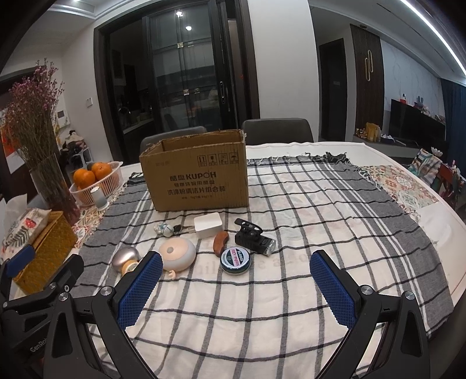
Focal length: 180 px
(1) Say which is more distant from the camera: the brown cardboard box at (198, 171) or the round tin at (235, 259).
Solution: brown cardboard box
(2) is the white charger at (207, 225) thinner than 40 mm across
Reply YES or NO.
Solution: NO
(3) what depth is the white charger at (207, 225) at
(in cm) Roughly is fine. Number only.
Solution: 34
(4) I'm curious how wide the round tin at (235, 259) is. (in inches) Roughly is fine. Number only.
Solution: 2
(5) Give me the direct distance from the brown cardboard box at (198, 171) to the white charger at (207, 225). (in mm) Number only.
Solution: 112
